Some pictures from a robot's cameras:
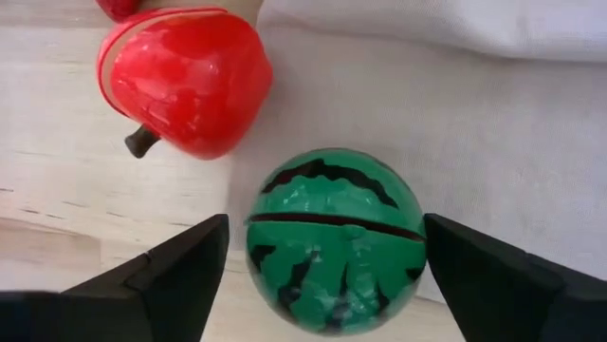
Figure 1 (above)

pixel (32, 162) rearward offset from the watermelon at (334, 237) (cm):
9.6
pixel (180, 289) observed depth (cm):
7.0
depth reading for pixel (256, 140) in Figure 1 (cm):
15.1
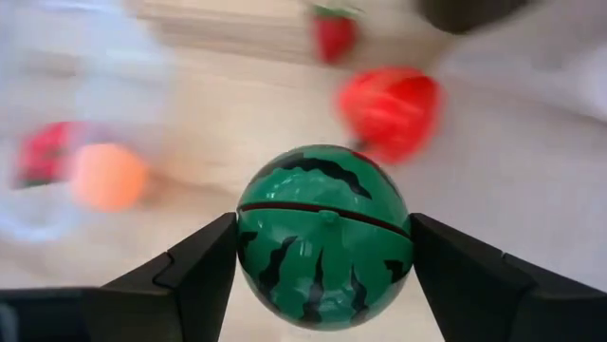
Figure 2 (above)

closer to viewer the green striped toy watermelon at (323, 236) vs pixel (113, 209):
green striped toy watermelon at (323, 236)
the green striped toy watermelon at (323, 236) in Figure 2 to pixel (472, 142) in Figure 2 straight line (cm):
15.8
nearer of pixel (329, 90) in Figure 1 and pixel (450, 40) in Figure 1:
pixel (450, 40) in Figure 1
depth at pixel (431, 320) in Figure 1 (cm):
13.8
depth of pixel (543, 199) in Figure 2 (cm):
18.2
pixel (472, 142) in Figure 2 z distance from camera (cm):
19.5
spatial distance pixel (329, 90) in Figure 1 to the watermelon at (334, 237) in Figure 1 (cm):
7.9
